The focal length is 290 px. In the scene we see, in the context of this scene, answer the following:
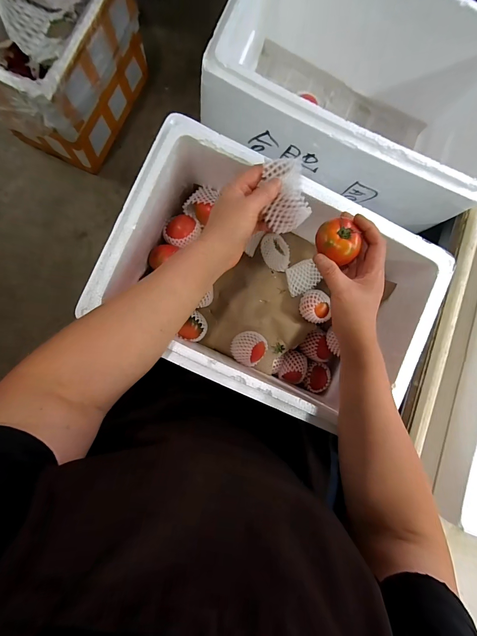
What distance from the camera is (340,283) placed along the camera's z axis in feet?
1.135

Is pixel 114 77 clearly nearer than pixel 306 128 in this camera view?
No

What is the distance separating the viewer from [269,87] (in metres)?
0.401

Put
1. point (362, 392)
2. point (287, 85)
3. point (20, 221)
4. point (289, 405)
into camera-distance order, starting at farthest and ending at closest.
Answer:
point (20, 221) > point (287, 85) > point (289, 405) > point (362, 392)

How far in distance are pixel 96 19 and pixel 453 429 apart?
1301 mm

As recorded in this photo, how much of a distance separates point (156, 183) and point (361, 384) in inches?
13.99

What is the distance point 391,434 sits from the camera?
1.118ft

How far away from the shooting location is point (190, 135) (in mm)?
378

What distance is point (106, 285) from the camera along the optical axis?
361 mm

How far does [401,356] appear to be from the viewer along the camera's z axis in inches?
15.88

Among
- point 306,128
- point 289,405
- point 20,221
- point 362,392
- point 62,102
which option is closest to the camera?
point 362,392

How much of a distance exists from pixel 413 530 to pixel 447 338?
267 mm

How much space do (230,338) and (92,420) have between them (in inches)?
10.76

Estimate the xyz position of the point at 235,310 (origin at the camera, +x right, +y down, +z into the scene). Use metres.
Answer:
(-0.006, -0.014, 0.522)

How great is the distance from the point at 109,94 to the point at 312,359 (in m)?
1.137

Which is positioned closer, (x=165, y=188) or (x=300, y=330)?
(x=165, y=188)

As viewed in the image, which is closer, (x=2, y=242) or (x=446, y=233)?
(x=446, y=233)

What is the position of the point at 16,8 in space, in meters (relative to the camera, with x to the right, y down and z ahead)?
(-0.622, -0.866, 0.822)

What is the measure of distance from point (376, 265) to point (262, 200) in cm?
15.4

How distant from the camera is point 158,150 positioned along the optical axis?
37.7 cm

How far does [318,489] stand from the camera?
1.515 ft

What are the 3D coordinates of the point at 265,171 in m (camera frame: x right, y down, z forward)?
(0.033, -0.178, 0.357)

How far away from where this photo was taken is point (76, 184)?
3.707 ft
